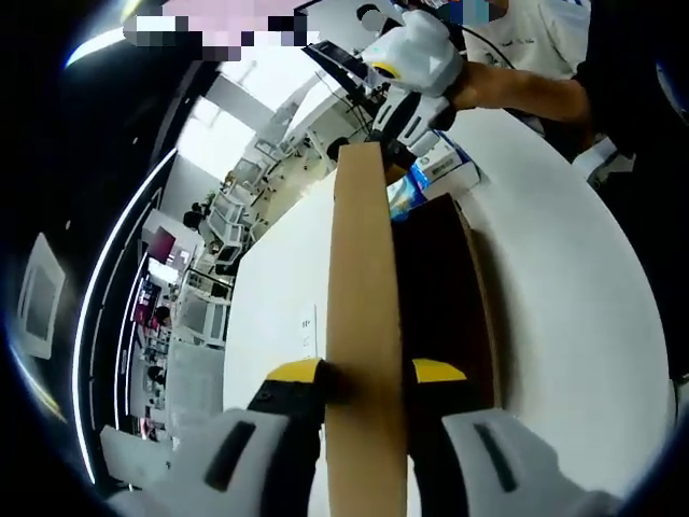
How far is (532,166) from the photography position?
0.273m

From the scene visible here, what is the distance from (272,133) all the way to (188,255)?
2695 millimetres

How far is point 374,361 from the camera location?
0.109 m

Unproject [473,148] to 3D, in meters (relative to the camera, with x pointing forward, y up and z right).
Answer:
(0.372, 0.226, 0.224)

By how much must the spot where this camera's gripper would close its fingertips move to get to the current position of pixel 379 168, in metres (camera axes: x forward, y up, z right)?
(0.050, 0.126, 0.018)

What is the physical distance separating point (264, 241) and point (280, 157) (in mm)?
3776

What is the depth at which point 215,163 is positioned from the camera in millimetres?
4055

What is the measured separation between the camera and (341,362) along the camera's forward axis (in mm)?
111

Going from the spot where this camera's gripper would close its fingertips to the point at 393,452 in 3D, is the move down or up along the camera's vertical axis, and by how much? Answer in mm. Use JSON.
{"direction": "down", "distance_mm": 42}

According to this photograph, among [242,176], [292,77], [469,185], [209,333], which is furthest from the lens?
[242,176]

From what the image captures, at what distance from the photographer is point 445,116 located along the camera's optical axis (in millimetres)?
175

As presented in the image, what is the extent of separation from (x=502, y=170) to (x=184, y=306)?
268.9 centimetres

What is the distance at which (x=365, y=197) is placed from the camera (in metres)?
0.164

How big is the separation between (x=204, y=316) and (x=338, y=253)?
258.6 centimetres

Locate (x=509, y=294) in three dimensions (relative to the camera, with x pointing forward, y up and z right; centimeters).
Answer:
(24.6, -4.3, 19.2)

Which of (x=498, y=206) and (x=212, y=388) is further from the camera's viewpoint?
(x=212, y=388)

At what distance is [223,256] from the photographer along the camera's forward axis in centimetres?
251.5

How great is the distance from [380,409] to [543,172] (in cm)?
39.1

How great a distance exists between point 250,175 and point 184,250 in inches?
83.35

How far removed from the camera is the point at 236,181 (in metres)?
3.972

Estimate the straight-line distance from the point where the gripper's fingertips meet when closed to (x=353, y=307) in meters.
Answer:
0.025

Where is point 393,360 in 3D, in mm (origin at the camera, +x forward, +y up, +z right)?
(107, -50, 17)

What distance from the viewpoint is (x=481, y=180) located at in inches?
13.24

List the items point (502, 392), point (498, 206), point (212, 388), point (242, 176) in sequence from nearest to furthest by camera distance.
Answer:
point (502, 392), point (498, 206), point (212, 388), point (242, 176)

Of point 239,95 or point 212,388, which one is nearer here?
point 212,388

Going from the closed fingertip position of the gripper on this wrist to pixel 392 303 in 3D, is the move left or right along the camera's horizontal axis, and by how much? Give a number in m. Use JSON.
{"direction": "right", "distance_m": 0.020}

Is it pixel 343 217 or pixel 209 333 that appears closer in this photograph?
pixel 343 217
